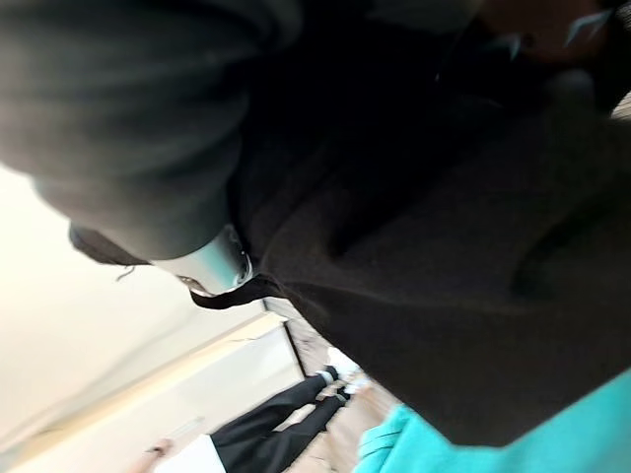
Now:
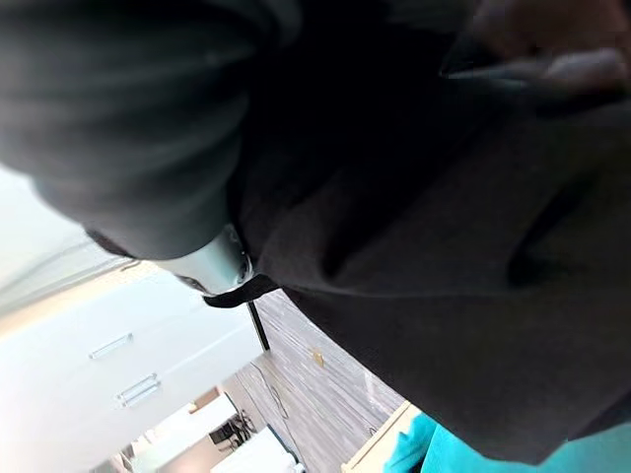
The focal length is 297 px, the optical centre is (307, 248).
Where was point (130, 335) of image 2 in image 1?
[201, 418]
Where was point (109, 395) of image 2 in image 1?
out of view
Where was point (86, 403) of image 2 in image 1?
out of view
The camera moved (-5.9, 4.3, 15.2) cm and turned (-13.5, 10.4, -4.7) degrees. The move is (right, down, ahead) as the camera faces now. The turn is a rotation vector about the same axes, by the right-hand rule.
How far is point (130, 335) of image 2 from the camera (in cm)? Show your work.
Match in image 1: (201, 418)
Lens distortion: small
Without the rotation = (201, 418) rotated by (13.5, -10.4, 4.7) degrees = (138, 334)
Parallax in x = 138 - 130 = 8 px, too small to triangulate
Depth ≈ 127.3 cm
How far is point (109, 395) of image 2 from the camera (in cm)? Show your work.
Match in image 1: out of view, so can't triangulate
Depth ≈ 128.4 cm
